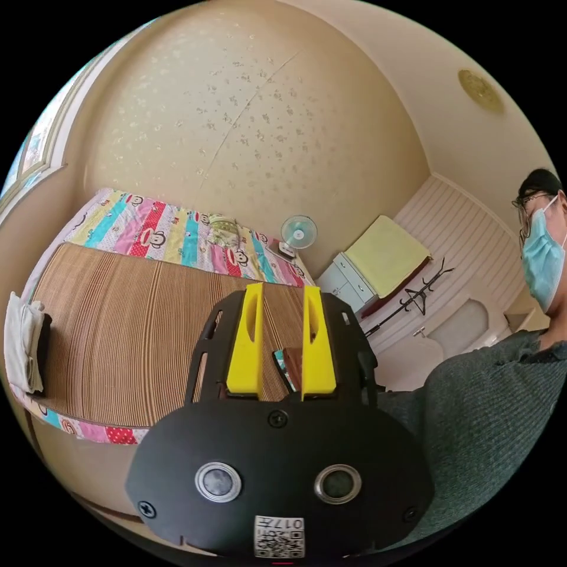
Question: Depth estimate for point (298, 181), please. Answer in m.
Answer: Close to 2.00 meters.

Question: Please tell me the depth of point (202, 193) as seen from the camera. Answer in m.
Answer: Its depth is about 1.68 meters.

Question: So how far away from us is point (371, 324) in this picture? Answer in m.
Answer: I'd estimate 3.28 meters.

